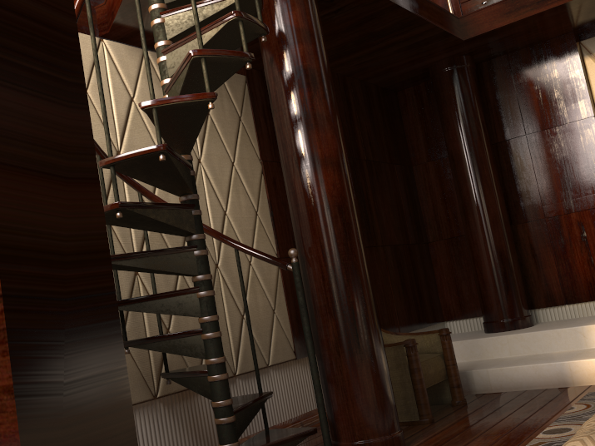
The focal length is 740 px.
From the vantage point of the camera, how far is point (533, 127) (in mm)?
5325

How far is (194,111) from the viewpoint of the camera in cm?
274

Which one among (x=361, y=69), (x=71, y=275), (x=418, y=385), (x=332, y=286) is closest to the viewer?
(x=71, y=275)

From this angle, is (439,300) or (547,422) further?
(439,300)

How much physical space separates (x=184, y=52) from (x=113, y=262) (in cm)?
90

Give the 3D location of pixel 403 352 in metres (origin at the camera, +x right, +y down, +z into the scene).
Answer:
(0.53, 0.66, 3.81)

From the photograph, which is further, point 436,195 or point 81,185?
point 436,195

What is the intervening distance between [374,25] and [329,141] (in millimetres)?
1289

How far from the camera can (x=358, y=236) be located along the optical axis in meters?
3.33

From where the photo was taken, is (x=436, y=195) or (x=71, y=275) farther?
(x=436, y=195)

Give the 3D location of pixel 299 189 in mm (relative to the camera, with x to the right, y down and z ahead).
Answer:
(7, -152, 3331)

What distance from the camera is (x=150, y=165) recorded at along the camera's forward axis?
8.94 feet

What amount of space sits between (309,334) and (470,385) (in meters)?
1.61

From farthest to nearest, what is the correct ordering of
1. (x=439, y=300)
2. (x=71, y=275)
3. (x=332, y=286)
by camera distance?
1. (x=439, y=300)
2. (x=332, y=286)
3. (x=71, y=275)

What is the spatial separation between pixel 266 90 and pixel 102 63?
1.41 meters

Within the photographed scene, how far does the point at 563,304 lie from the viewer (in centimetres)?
522

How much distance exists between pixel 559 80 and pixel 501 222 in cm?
108

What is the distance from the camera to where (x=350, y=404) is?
3202 mm

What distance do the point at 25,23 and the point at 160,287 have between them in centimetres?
207

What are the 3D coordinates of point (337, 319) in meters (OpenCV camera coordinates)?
(0.17, 0.42, 3.24)

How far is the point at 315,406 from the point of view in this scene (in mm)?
4498

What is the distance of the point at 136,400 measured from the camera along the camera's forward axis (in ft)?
10.8

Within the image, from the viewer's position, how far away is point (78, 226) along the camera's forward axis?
1.65 m
